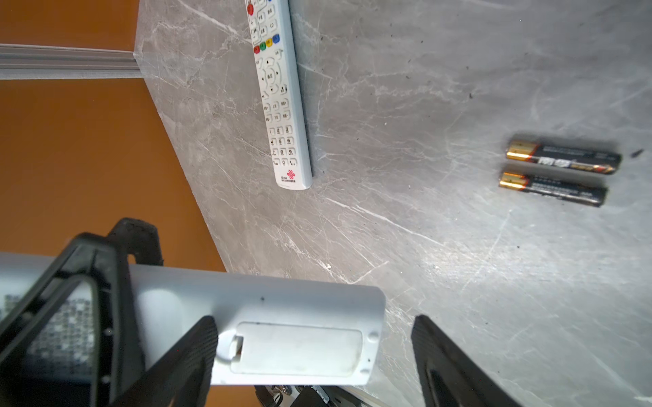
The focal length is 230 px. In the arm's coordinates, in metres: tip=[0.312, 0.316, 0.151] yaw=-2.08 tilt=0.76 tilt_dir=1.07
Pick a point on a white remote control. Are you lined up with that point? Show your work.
White remote control: at (284, 99)
Spot straight below the gripper: (432, 205)
Error right in the picture ≈ -0.145 m
Error up in the picture ≈ 0.065 m
Picture right, in the arm's axes = (cos(yaw), sin(yaw)) = (cos(-2.08), sin(-2.08)) = (-0.487, -0.873)
Picture up, in the arm's axes = (-sin(yaw), cos(yaw)) = (0.873, -0.487)
Move = error right × picture right + error up × picture up = -0.145 × (-0.487, -0.873) + 0.065 × (0.873, -0.487) = (0.127, 0.095) m
Goal = tip + move = (0.312, 0.316) + (0.127, 0.095) = (0.439, 0.411) m
Length of the move = √(0.127² + 0.095²) = 0.159 m
Lined up (within 0.02 m)? 0.159 ≥ 0.02, so no
